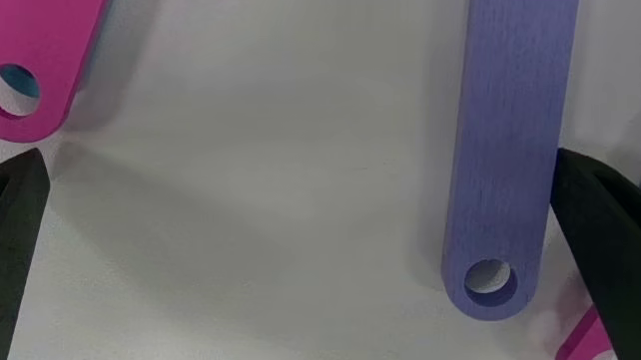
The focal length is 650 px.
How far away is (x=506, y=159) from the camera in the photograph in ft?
0.41

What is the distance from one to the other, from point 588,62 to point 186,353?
102 mm

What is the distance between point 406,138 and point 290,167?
0.02 meters

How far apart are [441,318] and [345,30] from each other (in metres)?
0.07

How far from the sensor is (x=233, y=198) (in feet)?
0.43

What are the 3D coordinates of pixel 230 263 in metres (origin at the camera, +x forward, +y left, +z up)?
(0.134, 0.019, -0.018)

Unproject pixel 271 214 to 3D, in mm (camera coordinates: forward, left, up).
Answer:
(132, 10, -7)

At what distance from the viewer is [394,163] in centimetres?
13.3

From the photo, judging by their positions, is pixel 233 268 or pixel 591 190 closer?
pixel 591 190

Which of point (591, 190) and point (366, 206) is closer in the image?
point (591, 190)

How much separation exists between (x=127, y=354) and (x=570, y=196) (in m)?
0.09

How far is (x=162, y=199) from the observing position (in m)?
0.13

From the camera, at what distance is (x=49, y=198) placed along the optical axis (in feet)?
0.41

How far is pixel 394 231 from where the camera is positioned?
13.7 cm

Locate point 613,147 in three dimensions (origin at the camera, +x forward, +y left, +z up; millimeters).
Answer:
(138, -59, 7)

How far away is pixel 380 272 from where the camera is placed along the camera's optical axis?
139 millimetres

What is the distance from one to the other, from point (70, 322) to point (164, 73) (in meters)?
0.06

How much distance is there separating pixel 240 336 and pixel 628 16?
10.1 centimetres

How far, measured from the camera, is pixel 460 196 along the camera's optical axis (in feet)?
0.42

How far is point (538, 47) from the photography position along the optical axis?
0.12 metres
